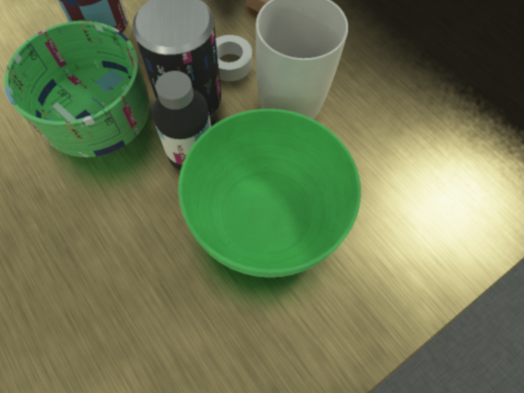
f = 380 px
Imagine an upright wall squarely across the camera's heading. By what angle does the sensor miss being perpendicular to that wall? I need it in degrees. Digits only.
25
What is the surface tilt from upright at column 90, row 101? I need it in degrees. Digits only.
90
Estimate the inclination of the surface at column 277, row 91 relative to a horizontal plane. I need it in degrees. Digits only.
88
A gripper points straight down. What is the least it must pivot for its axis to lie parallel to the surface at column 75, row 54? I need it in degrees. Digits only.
3
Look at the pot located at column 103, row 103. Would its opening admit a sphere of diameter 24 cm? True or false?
false
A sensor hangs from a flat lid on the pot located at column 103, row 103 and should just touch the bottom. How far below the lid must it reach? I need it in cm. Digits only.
6
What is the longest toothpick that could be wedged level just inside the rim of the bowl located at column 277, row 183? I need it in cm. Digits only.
15
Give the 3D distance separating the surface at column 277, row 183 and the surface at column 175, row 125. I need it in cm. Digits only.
12
